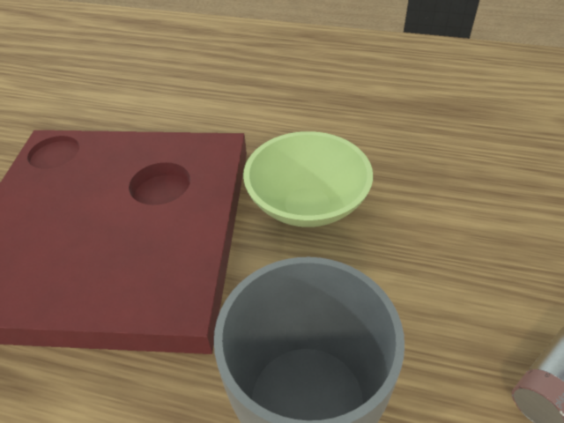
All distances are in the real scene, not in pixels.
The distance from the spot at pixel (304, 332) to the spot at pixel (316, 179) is 16.1 cm.
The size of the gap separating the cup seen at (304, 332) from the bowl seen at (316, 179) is 7.5 cm.
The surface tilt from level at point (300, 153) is 55 deg.
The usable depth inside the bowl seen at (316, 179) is 3.8 cm.
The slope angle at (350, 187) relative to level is 50 deg.
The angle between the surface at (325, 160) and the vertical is 38 deg.
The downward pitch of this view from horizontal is 47 deg.
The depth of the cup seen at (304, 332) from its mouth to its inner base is 8.8 cm.
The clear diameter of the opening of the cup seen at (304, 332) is 8.8 cm.
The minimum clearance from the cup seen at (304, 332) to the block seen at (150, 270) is 2.9 cm.
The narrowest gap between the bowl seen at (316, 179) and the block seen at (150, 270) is 1.4 cm.
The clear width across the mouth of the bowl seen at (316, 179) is 9.7 cm.
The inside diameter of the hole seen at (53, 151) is 4.7 cm.
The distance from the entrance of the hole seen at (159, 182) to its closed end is 1.5 cm.
